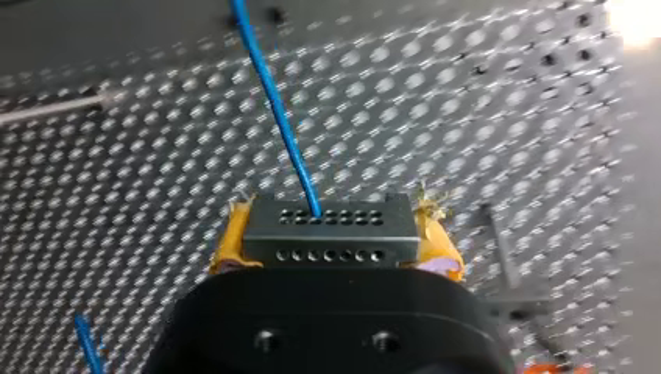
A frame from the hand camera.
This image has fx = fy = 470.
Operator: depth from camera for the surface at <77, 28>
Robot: 34.9 cm
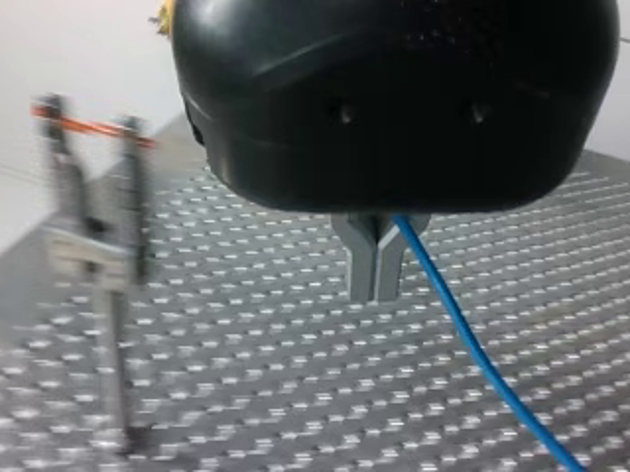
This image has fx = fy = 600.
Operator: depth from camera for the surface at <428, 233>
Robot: 47.4 cm
